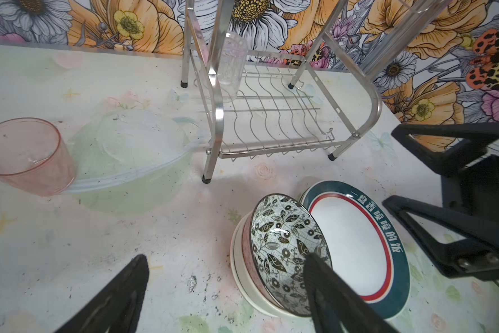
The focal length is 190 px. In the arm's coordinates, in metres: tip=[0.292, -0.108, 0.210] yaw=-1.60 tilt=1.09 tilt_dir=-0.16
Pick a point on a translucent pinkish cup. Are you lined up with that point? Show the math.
Translucent pinkish cup: pixel (22, 139)
Spot straight below the gripper: (188, 288)
Offset right in the picture ≈ -0.228 m
Offset up in the picture ≈ 0.145 m
Picture right, in the arm's axes = (cos(yaw), sin(yaw)) = (cos(-1.60), sin(-1.60)) = (-0.029, -1.000)
Picture up, in the arm's axes = (-sin(yaw), cos(yaw)) = (1.000, -0.029)
Move = offset right × picture right + offset up × picture up = -0.228 × (-0.029, -1.000) + 0.145 × (1.000, -0.029) = (0.152, 0.224) m
Goal = tip + move = (0.292, -0.108) + (0.152, 0.224) = (0.444, 0.116) m
Distance to move = √(0.152² + 0.224²) = 0.271 m
Lined up (within 0.02 m)? 0.271 ≥ 0.02, so no
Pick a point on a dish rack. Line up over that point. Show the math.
Dish rack: pixel (270, 122)
Spot straight below the gripper: (188, 288)
Offset right in the picture ≈ 0.162 m
Offset up in the picture ≈ 0.314 m
Picture right, in the arm's axes = (cos(yaw), sin(yaw)) = (cos(-1.60), sin(-1.60)) = (-0.029, -1.000)
Picture up, in the arm's axes = (-sin(yaw), cos(yaw)) = (1.000, -0.029)
Move = offset right × picture right + offset up × picture up = 0.162 × (-0.029, -1.000) + 0.314 × (1.000, -0.029) = (0.309, -0.171) m
Goal = tip + move = (0.292, -0.108) + (0.309, -0.171) = (0.601, -0.279) m
Distance to move = √(0.309² + (-0.171)²) = 0.353 m
Lined up before the move (within 0.02 m)? 0.353 ≥ 0.02, so no
